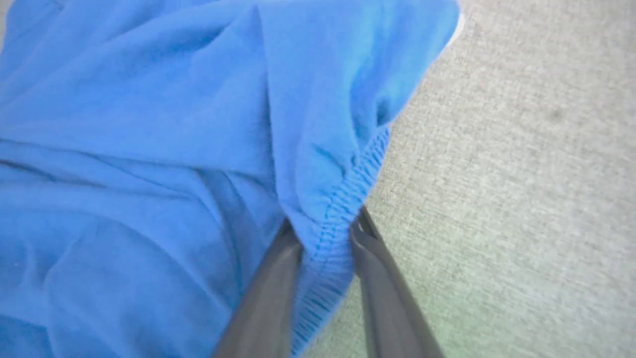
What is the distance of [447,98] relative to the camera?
10.5cm

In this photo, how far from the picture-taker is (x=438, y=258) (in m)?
0.095

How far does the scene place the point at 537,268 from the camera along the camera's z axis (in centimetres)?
9.0

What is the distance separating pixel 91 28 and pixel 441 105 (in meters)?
0.167

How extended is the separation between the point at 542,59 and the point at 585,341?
0.114 meters

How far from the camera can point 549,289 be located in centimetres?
8.9

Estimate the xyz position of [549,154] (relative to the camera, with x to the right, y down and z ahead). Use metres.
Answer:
(0.093, -0.009, 0.097)

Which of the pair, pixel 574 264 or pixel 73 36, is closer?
pixel 574 264

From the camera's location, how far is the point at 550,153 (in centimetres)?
9.7

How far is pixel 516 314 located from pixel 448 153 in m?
0.065

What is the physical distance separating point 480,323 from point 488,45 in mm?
116

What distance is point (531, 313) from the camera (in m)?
0.089

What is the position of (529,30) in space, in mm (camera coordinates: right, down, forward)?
(96, -67, 108)

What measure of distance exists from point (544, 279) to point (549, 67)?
0.089 meters

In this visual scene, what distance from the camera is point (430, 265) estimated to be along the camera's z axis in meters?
0.095

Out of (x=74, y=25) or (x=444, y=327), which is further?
(x=74, y=25)

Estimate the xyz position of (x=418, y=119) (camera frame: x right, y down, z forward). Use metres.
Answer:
(0.042, -0.025, 0.104)

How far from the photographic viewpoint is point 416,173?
0.100m

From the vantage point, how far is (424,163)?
0.331 ft
